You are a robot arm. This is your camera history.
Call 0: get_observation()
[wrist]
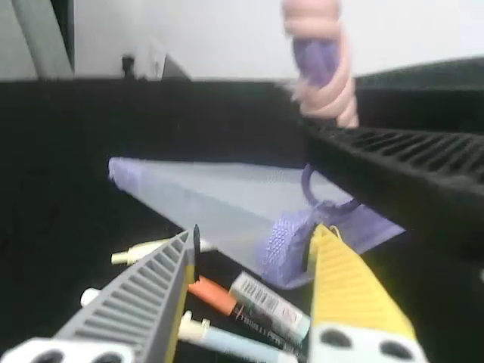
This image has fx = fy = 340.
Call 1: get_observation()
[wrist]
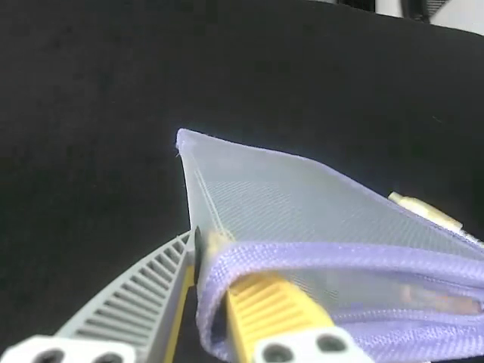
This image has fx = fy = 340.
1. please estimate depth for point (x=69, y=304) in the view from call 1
10.8 inches
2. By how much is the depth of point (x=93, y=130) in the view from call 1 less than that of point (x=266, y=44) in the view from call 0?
22.7 inches
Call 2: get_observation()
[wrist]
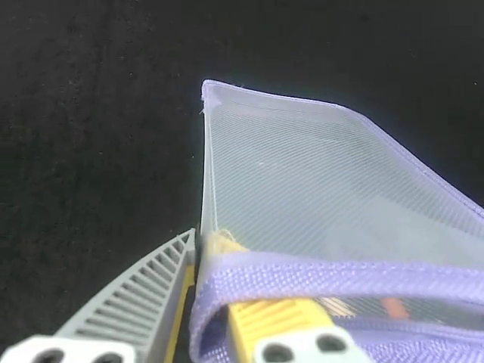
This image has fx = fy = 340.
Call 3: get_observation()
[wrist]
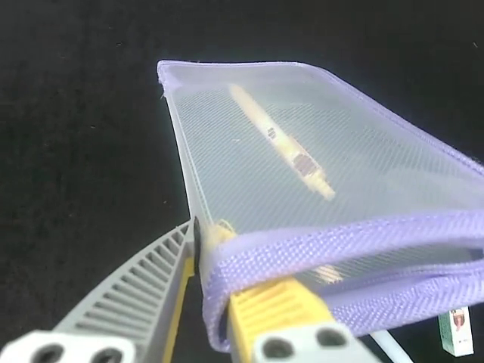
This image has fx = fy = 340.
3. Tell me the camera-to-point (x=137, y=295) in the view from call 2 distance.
3.6 inches
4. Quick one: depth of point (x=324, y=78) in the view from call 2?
13.8 inches
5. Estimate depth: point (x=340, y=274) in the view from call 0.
3.9 inches
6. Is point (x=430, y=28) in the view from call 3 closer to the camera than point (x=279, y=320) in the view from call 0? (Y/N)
N
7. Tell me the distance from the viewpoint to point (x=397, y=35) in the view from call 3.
15.1 inches
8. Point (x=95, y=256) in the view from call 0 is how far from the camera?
11.2 inches
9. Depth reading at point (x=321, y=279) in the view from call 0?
3.9 inches
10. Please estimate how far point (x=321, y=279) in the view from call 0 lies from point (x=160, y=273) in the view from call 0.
1.9 inches
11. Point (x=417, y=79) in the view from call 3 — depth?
14.8 inches
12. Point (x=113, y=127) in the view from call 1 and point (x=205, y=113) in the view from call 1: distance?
3.7 inches
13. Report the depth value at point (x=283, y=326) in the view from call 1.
3.1 inches
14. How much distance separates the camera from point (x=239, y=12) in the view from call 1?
16.4 inches
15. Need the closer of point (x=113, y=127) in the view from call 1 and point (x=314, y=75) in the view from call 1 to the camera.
point (x=113, y=127) in the view from call 1
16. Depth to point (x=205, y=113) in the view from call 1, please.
14.3 inches
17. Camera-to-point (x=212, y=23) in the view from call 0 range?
37.3 inches
